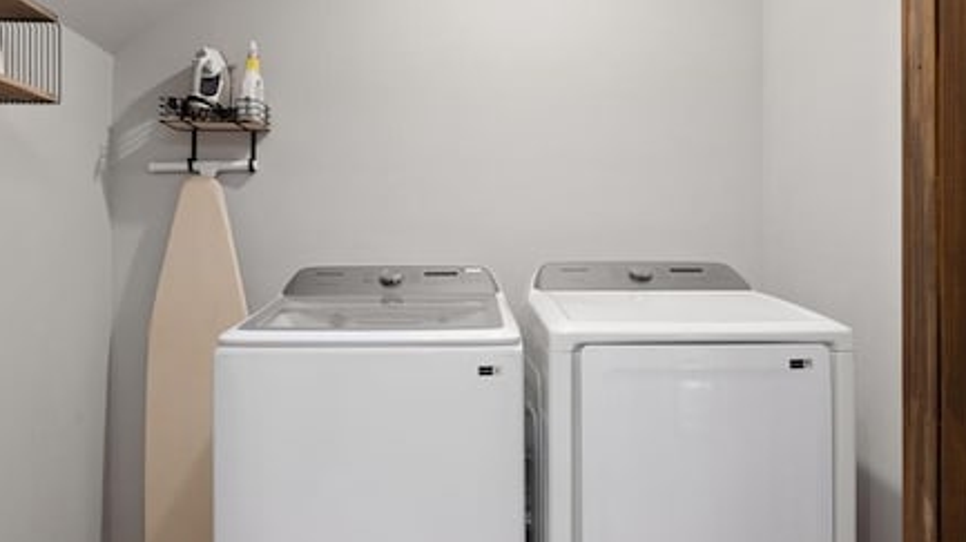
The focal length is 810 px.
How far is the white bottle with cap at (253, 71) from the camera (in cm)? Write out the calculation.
Endpoints: (255, 40), (251, 102)
True size: about 19.6 cm
Apparent size = sqrt((255 - 251)^2 + (102 - 40)^2) = 62 px
Distance = focal length * true size / apparent size = 810 * 19.6 / 62 = 256.1 cm
